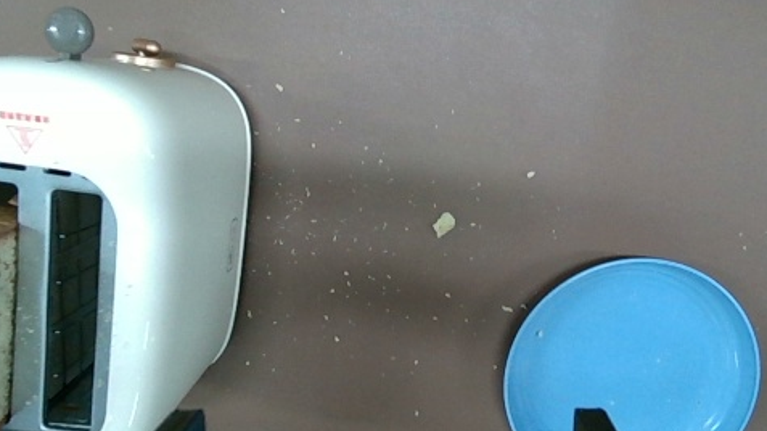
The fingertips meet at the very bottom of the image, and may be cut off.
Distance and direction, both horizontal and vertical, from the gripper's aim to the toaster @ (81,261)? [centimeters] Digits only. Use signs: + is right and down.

(-18.4, -0.5)

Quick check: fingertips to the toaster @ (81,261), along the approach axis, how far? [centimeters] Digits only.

18.0

